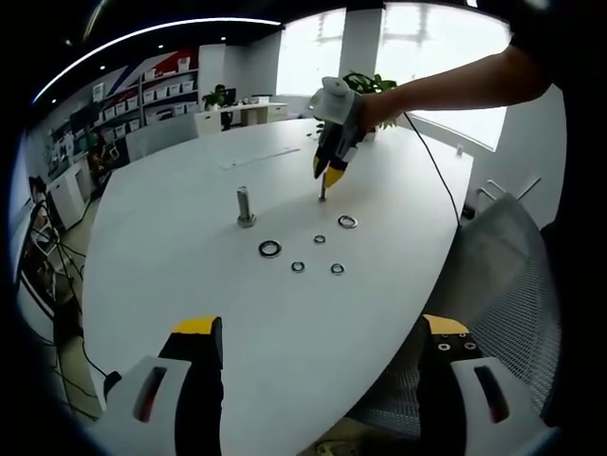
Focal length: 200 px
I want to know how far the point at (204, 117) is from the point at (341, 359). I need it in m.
About 2.551 m
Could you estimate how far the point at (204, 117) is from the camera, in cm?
About 179.5 cm
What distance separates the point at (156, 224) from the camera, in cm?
About 31.2 cm
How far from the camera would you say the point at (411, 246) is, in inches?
About 12.7 in
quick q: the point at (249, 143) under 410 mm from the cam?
No
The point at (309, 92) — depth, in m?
About 2.773 m
